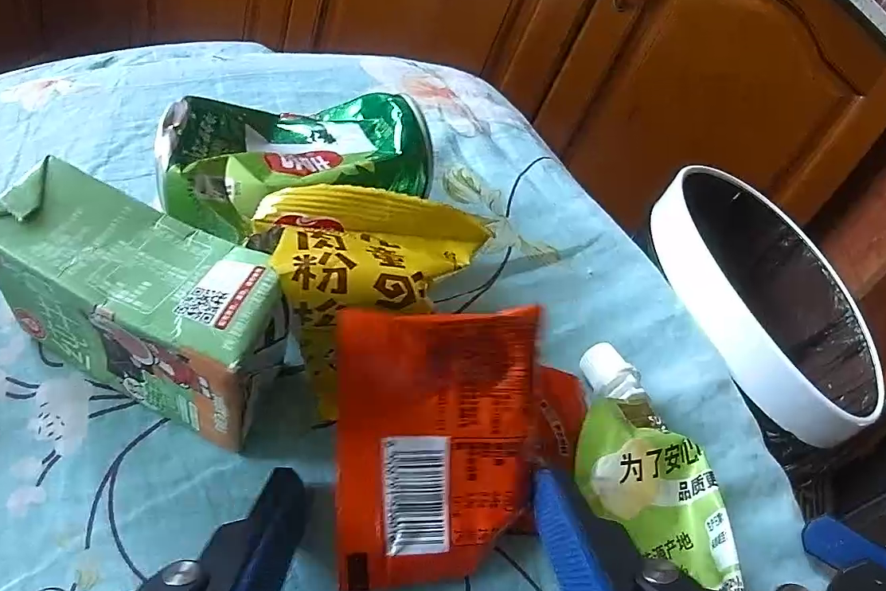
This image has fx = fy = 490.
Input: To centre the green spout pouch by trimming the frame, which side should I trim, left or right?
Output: left
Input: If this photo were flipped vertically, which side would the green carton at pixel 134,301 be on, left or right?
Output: left
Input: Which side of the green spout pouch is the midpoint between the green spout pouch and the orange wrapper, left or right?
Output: left
